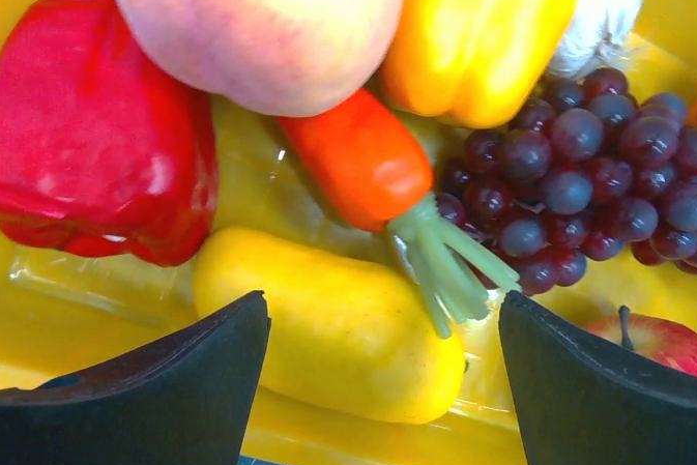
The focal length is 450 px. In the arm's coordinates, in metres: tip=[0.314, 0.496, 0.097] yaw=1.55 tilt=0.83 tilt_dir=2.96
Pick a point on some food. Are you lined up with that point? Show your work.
Food: pixel (331, 341)
Where the gripper would land, going straight down: (371, 288)
Offset right in the image ~ -0.016 m
Offset up in the image ~ -0.018 m
Image right, in the arm's axes = (cos(yaw), sin(yaw)) = (cos(1.55), sin(1.55)) = (0.021, 1.000)
Image up, in the arm's axes = (-sin(yaw), cos(yaw)) = (-1.000, 0.021)
Move = offset right * image right + offset up * image up = -0.016 * (0.021, 1.000) + (-0.018) * (-1.000, 0.021) = (0.018, -0.016) m
Goal = tip + move = (0.314, 0.496) + (0.018, -0.016) = (0.332, 0.480) m
Distance to move = sqrt(0.018**2 + (-0.016)**2) = 0.024 m
Lined up (within 0.02 m)? 0.024 >= 0.02, so no
